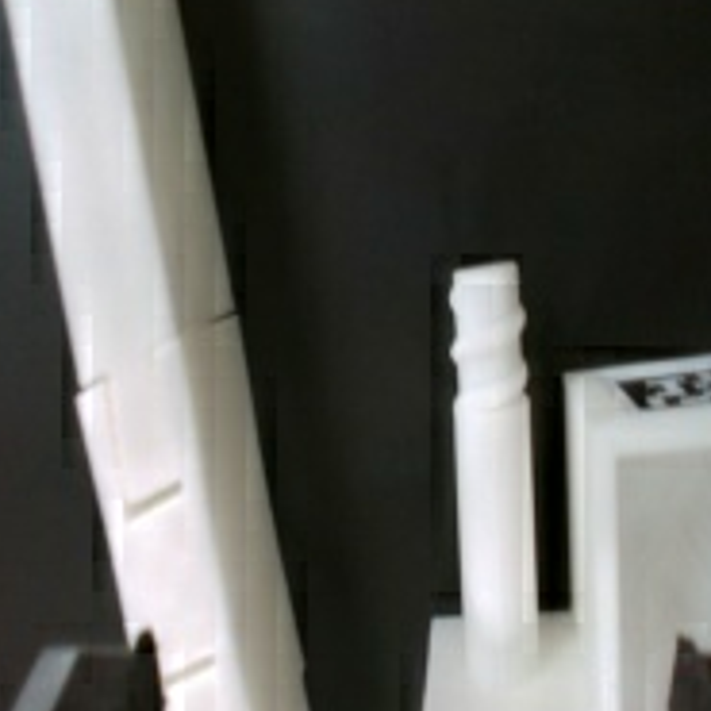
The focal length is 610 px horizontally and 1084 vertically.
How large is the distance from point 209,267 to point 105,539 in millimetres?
52

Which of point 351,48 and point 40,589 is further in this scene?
point 40,589

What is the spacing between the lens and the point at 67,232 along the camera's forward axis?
11.9cm

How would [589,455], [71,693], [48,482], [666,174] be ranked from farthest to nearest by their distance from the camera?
1. [48,482]
2. [666,174]
3. [589,455]
4. [71,693]

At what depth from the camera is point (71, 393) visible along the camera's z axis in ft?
0.508

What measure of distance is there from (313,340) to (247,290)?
0.017 m

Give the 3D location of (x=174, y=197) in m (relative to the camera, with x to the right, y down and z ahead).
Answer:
(-0.037, -0.018, 0.126)

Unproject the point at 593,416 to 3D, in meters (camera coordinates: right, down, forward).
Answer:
(0.043, 0.006, 0.108)

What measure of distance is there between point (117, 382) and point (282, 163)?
0.151ft

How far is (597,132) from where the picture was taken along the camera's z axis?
0.128m

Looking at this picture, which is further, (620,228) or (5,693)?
(5,693)

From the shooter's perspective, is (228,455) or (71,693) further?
(228,455)

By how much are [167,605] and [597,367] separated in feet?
0.308

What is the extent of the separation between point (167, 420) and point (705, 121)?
0.114 m

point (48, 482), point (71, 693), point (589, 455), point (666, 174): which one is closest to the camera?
point (71, 693)

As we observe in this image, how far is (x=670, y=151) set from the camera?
12.5 cm

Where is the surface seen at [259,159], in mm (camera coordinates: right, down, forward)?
(-22, -26, 142)

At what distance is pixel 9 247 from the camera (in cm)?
15.5

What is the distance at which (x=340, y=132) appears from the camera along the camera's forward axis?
0.138 meters

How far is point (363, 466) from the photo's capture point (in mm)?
142

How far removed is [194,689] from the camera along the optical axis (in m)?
0.119

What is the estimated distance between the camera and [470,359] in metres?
0.115

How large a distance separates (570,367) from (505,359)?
27 millimetres
